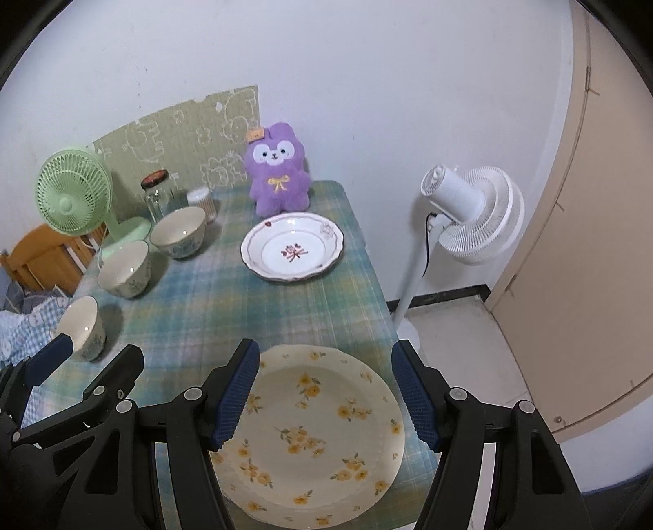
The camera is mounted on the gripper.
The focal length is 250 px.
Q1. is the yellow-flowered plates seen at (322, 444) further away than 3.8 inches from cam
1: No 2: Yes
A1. 2

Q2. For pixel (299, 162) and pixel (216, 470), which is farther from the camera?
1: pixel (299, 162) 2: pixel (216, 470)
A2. 1

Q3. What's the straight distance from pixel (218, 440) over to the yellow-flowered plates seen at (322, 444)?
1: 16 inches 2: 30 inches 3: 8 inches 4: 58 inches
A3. 3

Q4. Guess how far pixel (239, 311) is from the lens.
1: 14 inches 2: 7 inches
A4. 1

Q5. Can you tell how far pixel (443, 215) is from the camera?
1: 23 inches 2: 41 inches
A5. 1

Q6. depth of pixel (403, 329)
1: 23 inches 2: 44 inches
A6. 2

